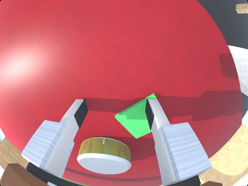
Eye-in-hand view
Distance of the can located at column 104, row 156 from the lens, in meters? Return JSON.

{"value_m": 0.098}

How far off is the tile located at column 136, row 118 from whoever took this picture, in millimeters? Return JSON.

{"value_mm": 107}

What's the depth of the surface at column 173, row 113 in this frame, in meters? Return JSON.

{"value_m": 0.112}

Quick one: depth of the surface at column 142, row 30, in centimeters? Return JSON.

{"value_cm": 7.1}

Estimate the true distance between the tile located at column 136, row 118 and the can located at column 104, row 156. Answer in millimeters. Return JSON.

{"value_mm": 61}

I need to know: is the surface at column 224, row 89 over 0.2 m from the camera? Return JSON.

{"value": false}

